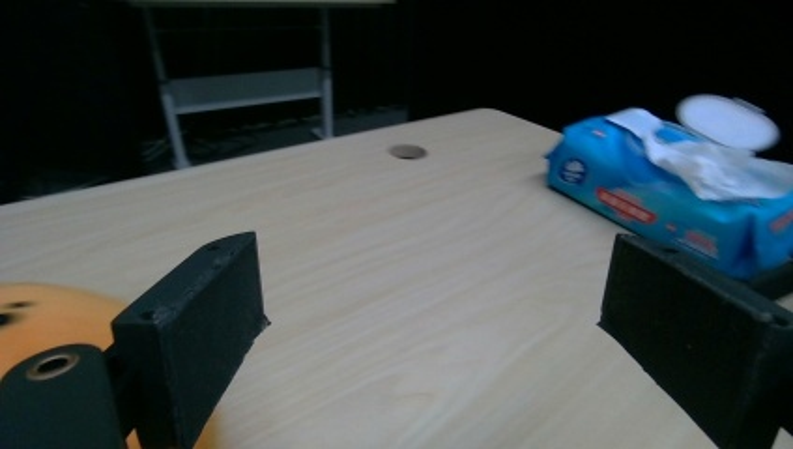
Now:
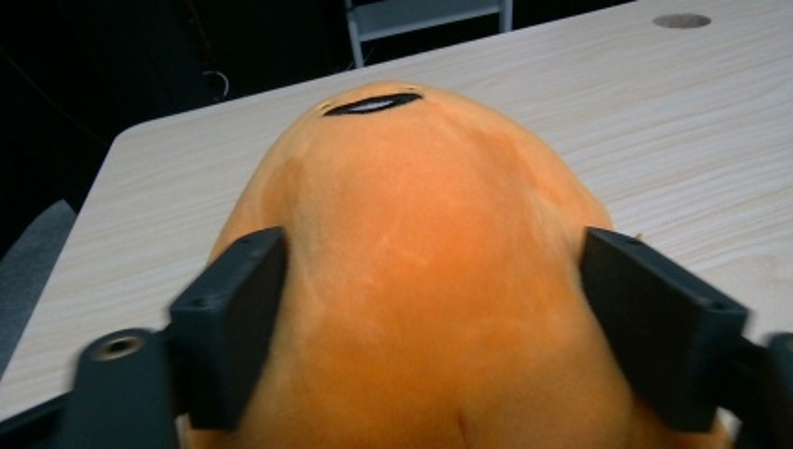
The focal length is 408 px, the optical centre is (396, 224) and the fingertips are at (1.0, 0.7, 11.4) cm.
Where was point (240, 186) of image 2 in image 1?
out of view
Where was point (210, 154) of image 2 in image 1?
out of view
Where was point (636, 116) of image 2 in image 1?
[346, 245]
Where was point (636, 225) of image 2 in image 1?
[311, 356]
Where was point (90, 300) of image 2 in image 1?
out of view
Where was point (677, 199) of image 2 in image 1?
[350, 327]
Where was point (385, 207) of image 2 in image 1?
out of view
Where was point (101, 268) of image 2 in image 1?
out of view
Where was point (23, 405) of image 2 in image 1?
out of view
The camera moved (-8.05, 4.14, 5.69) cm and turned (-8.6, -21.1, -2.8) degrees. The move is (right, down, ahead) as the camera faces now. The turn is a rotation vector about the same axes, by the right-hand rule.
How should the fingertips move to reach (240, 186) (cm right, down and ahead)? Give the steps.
Match in image 1: out of view, so can't triangulate
Depth ≈ 27.7 cm
Right of the camera ≈ -10.7 cm
Down from the camera ≈ -2.7 cm
Offset = (right, down, depth) - fingertips = (-10.7, -2.7, 27.7) - (1.0, 0.7, 11.4) = (-11.7, -3.4, 16.3) cm
Is that point where the fingertips would close? no
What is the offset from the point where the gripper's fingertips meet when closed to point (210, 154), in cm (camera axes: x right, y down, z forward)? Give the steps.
Match in image 1: out of view, so can't triangulate
Depth ≈ 31.7 cm
Right of the camera ≈ -14.6 cm
Down from the camera ≈ -5.5 cm
Offset = (right, down, depth) - fingertips = (-14.6, -5.5, 31.7) - (1.0, 0.7, 11.4) = (-15.6, -6.2, 20.3) cm
Is that point where the fingertips would close? no
